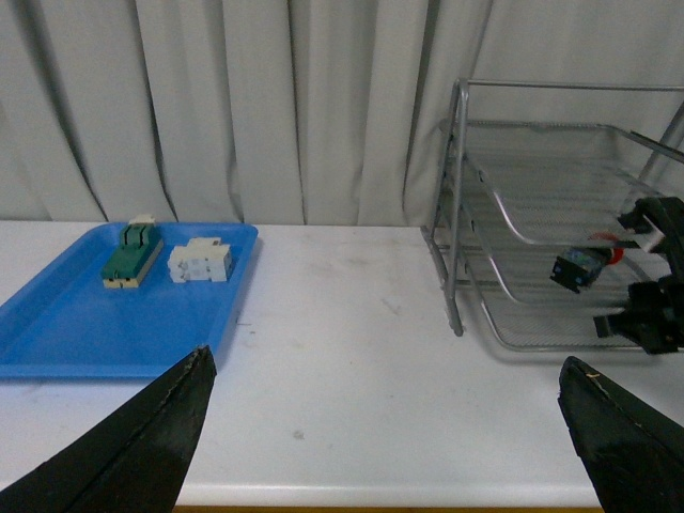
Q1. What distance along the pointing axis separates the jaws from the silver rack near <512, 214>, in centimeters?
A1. Approximately 26.9 centimeters.

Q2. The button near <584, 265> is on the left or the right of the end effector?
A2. Right.

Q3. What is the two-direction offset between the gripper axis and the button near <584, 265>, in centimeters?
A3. Move 21.2 centimeters right and 12.6 centimeters down.

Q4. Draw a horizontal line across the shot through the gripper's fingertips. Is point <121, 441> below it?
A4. Yes.

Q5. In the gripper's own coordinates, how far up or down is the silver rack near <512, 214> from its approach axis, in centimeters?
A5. Move the gripper 8.1 centimeters down.

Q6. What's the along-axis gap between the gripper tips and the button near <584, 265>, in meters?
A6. 0.255 meters from the fingertips.

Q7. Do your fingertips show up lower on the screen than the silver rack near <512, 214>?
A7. Yes.

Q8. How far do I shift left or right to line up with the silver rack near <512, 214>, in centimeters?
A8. Just about 14.2 centimeters right.

